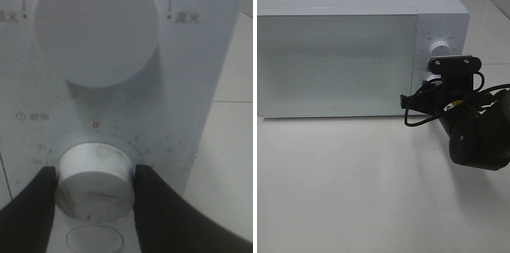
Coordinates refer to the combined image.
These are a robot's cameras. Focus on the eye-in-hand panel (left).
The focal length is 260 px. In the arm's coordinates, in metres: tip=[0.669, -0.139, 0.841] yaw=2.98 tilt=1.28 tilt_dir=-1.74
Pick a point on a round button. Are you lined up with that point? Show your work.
Round button: at (95, 242)
Spot straight below the gripper: (93, 184)
Gap right in the picture ≈ 0.003 m
Gap up in the picture ≈ 0.008 m (as if seen from straight overhead; perspective puts the point's pixel below the landing spot)
Picture right, in the arm's axes = (cos(yaw), sin(yaw)) = (cos(2.98), sin(2.98)) = (-0.987, 0.161)
Picture up, in the arm's axes = (-sin(yaw), cos(yaw)) = (-0.161, -0.987)
Move = gap right * picture right + gap up * picture up = 0.003 * (-0.987, 0.161) + 0.008 * (-0.161, -0.987) = (-0.004, -0.007) m
Goal = tip + move = (0.669, -0.139) + (-0.004, -0.007) = (0.665, -0.146) m
Length of the move = sqrt((-0.004)^2 + (-0.007)^2) = 0.008 m
Lined up (within 0.02 m)? 0.008 < 0.02, so yes
